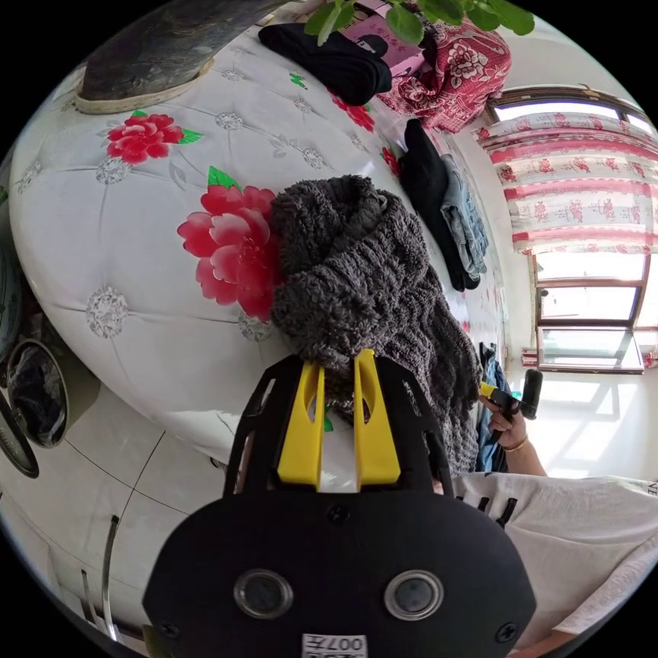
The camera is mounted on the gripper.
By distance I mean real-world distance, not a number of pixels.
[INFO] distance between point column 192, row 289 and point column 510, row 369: 309.6 cm
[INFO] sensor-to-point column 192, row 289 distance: 13.7 cm
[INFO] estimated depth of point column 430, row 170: 32.9 cm
